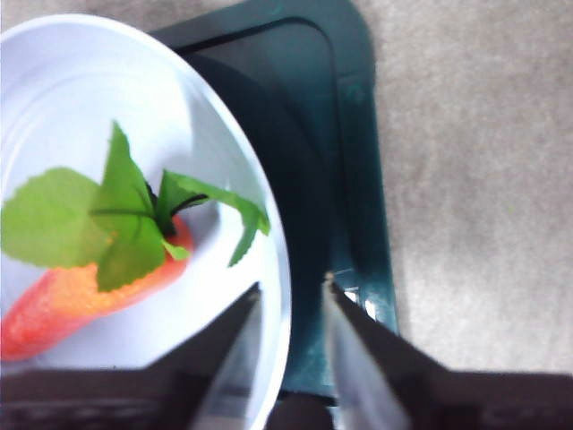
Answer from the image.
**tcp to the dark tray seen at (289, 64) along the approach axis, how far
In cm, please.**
approximately 4.8 cm

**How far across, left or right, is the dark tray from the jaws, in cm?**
left: 0.2 cm

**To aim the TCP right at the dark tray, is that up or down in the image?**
up

